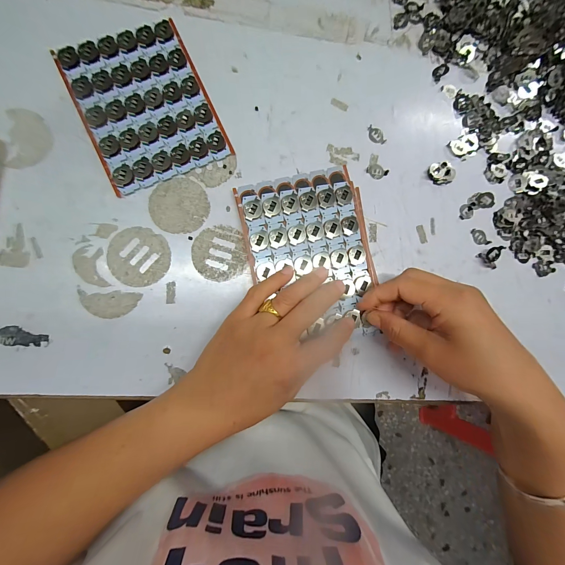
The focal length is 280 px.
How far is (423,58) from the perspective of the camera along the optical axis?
1.027 ft

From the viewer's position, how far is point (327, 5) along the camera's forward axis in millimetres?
300

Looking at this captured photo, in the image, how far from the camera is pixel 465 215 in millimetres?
303

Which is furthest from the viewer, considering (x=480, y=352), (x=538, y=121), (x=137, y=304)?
(x=538, y=121)

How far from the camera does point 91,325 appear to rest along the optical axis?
244 millimetres

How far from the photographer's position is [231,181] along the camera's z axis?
27.2 centimetres

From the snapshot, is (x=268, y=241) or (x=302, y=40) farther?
(x=302, y=40)

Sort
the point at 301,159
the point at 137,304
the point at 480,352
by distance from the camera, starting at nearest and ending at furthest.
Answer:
the point at 480,352 → the point at 137,304 → the point at 301,159

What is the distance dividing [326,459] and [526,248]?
31.0cm

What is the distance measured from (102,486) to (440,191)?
40.5cm

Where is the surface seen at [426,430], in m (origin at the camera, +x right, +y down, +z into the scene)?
(0.570, 0.585, 1.093)

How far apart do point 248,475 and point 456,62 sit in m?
0.486

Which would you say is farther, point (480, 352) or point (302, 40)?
point (302, 40)

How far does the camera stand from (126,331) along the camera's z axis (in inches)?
9.77

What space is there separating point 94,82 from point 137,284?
19.6 cm

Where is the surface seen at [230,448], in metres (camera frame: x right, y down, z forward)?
(-0.051, 0.162, 0.270)

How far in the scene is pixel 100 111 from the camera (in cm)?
25.8

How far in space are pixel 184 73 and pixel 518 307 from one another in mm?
426

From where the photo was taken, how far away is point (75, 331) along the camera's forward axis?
0.799ft

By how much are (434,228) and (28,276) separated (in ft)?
1.285

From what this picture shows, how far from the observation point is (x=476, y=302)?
0.201m

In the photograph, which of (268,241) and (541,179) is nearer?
(268,241)

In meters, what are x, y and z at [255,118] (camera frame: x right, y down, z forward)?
(-0.027, -0.166, 0.280)
